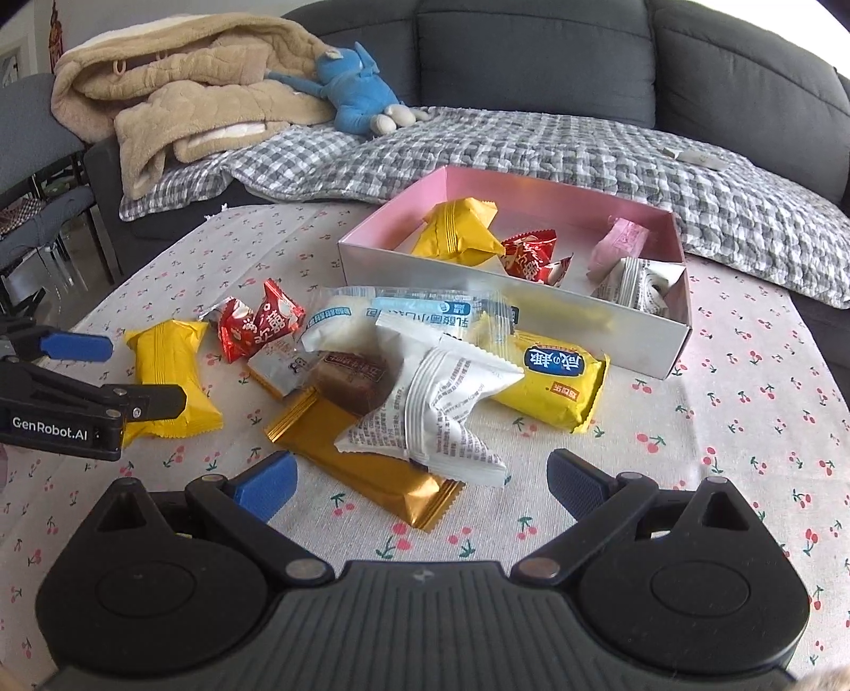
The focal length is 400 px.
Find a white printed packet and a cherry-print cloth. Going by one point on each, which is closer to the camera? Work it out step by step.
White printed packet: pixel (444, 372), depth ≈ 16.6 cm
Cherry-print cloth: pixel (750, 409), depth ≈ 19.9 cm
Comparison: 16.6 < 19.9
Answer: white printed packet
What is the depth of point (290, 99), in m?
0.71
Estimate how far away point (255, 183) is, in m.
0.52
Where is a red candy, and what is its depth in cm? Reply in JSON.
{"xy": [243, 332], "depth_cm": 26.1}
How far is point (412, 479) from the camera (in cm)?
17.8
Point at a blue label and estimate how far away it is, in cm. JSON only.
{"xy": [547, 361], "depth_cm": 21.1}
